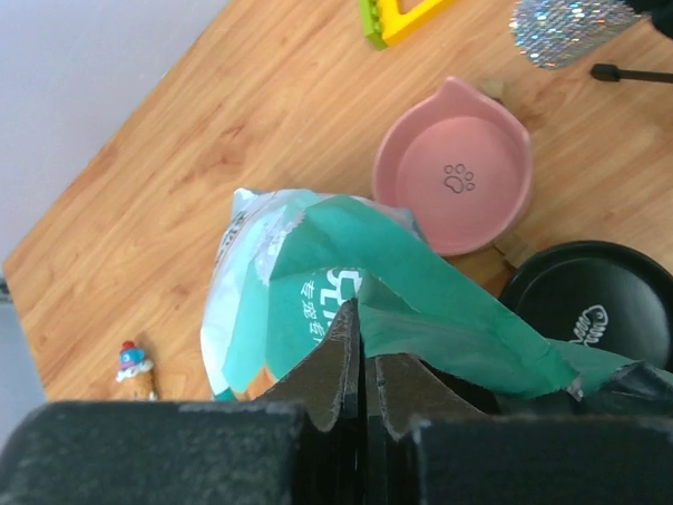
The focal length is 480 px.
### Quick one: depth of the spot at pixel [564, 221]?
Depth: 37.3 centimetres.

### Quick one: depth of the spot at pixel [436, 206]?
Depth: 39.9 centimetres.

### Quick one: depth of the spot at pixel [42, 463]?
Depth: 3.3 centimetres.

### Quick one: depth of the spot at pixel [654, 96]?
Depth: 34.7 centimetres.

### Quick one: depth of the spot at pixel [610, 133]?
Depth: 36.0 centimetres.

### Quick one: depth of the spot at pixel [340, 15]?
Depth: 48.9 centimetres.

